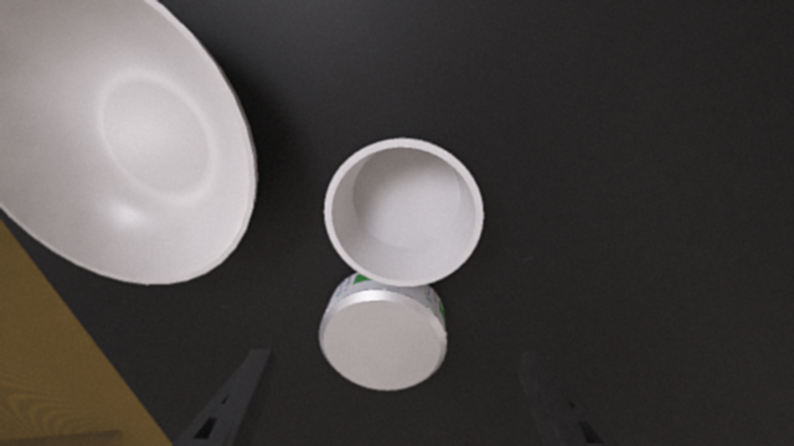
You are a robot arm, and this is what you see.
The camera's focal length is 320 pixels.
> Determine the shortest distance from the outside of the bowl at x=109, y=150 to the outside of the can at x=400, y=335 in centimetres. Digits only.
6.7
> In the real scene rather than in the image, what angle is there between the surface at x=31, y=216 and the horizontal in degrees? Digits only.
70
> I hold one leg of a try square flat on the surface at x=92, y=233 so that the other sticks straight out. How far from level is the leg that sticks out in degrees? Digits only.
35
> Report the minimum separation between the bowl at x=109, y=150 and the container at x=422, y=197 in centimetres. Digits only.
3.6
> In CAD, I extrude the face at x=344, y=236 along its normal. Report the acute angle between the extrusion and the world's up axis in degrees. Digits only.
83
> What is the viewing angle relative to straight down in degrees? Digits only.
24
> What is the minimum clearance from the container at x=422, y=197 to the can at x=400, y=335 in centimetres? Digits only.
0.9
